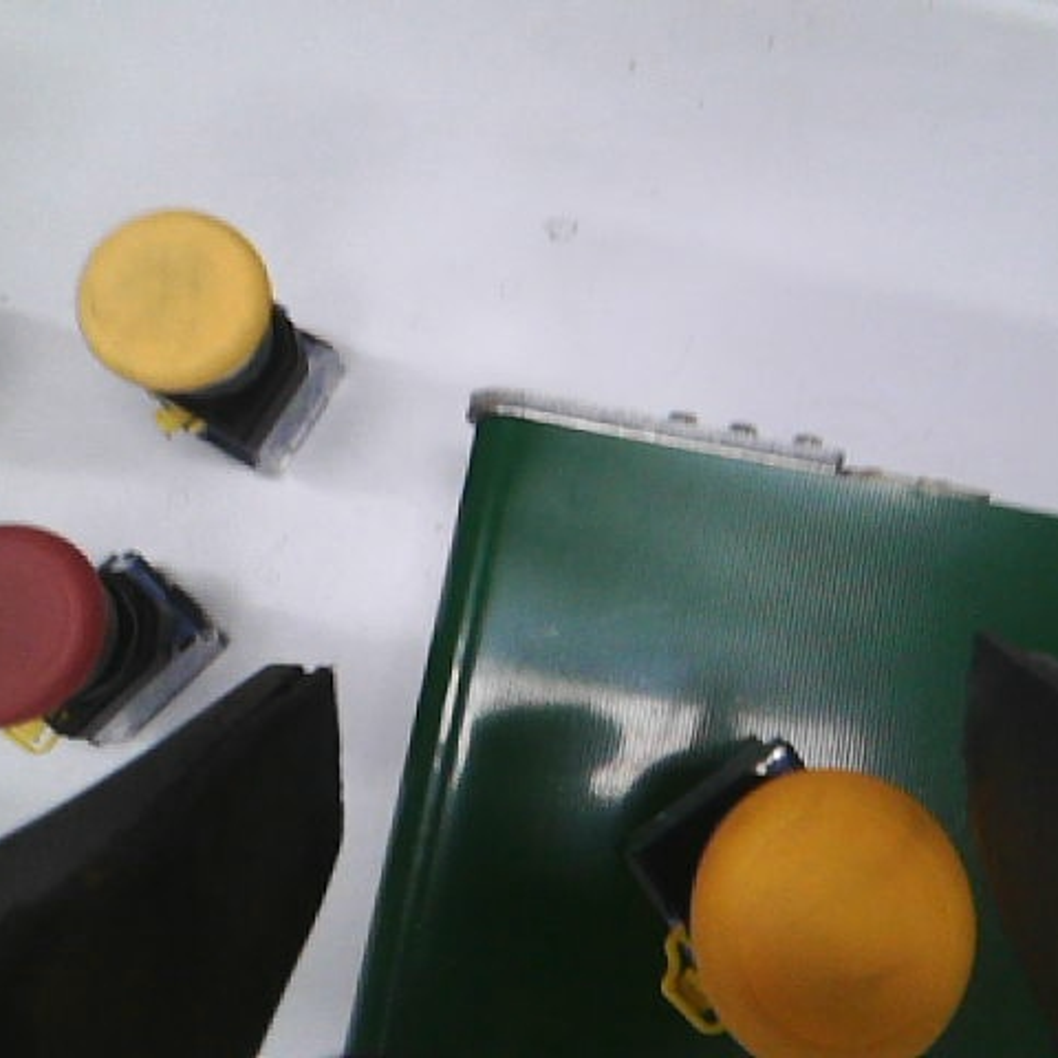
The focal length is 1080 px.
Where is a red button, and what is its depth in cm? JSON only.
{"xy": [25, 596], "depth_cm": 20.7}
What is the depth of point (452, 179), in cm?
31.4
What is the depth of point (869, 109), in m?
0.330
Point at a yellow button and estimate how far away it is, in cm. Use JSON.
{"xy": [173, 292], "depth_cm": 22.2}
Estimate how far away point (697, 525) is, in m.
0.227
